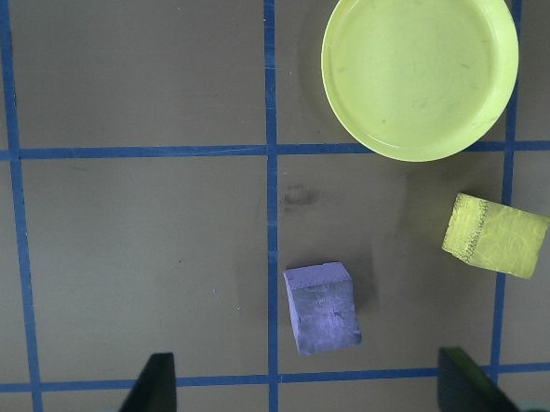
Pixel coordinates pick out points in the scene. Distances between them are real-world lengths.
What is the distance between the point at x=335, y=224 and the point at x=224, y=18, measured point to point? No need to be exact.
22 centimeters

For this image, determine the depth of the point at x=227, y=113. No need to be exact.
41 centimeters

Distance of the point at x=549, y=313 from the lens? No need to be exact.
46 centimeters

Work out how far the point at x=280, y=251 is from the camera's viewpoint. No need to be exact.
43 centimeters

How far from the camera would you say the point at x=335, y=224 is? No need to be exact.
43 centimeters

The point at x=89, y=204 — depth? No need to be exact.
41 centimeters

